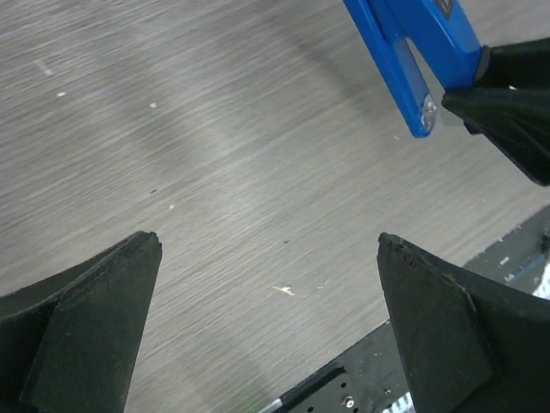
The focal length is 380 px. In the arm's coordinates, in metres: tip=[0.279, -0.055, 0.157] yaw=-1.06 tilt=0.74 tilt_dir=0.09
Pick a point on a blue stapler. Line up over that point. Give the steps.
Blue stapler: pixel (399, 0)
Spot straight below the gripper: (199, 179)
Error right in the image ≈ 0.081 m
Error up in the image ≈ 0.104 m
Image right, in the arm's axes = (cos(yaw), sin(yaw)) = (cos(-1.06), sin(-1.06)) = (0.489, -0.872)
Image up, in the arm's axes = (-sin(yaw), cos(yaw)) = (0.872, 0.489)
Move = error right × image right + error up × image up = 0.081 × (0.489, -0.872) + 0.104 × (0.872, 0.489) = (0.130, -0.020) m
Target = tip + move = (0.279, -0.055) + (0.130, -0.020) = (0.409, -0.075) m
Length of the move = √(0.130² + (-0.020)²) = 0.132 m
Lined up to begin with (within 0.02 m)? 0.132 ≥ 0.02, so no
